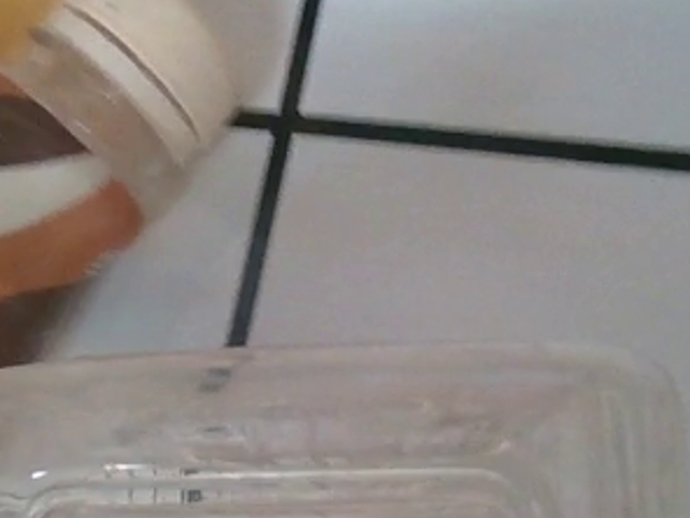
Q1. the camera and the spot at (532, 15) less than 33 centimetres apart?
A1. yes

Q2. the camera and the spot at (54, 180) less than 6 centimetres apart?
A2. no

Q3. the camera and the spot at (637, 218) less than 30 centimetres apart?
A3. yes

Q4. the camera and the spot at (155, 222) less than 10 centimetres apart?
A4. no

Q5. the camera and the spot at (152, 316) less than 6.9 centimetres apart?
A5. no

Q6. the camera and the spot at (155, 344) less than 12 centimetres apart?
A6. no

